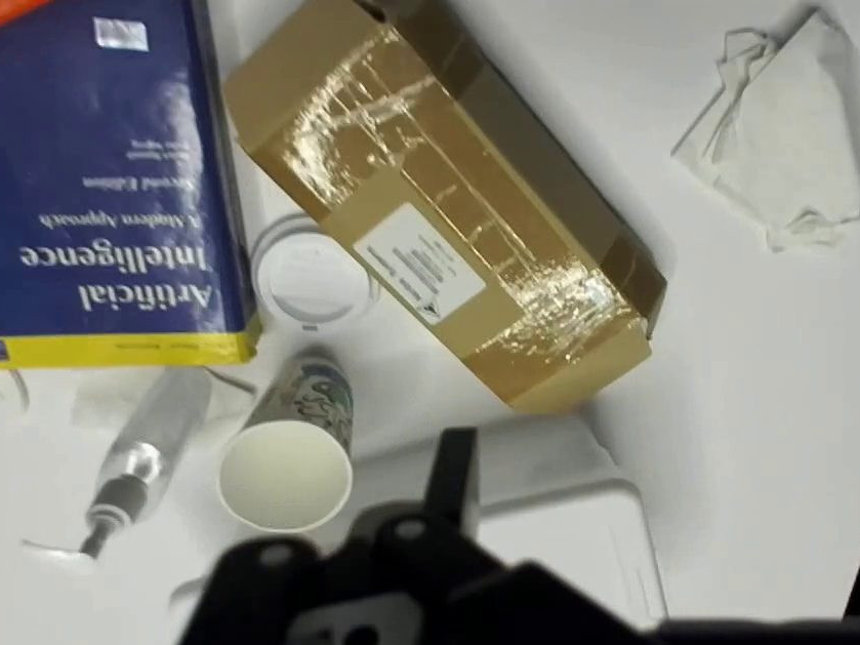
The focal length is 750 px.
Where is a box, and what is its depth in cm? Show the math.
Pixel: (387, 126)
Edge pixels: (377, 277), (536, 119)
Span in the image = sqrt((536 - 377)^2 + (277 - 119)^2) = 224 px
Real span ≈ 14.2 cm
Depth = focal length * real span / span in the image = 750 * 14.2 / 224 = 47.5 cm
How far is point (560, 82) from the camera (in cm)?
49.1
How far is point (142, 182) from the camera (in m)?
0.45
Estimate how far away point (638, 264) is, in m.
0.52
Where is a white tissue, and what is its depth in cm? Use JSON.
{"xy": [788, 139], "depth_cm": 51.4}
